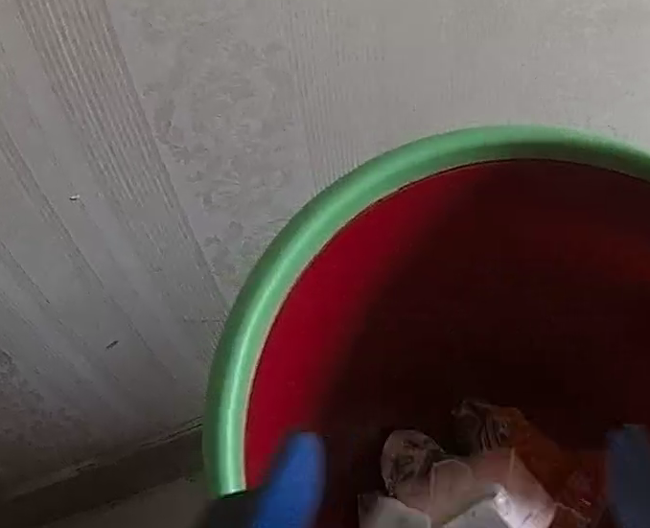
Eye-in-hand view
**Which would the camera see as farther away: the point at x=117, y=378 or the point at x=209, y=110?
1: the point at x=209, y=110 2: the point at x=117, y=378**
2: the point at x=117, y=378

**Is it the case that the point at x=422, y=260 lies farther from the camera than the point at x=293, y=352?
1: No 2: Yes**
2: Yes

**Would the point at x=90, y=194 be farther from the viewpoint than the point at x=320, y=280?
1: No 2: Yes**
2: Yes

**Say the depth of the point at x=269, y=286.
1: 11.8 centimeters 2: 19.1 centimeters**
2: 19.1 centimeters

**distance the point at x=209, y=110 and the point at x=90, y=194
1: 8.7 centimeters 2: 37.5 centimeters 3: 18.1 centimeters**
1: 8.7 centimeters

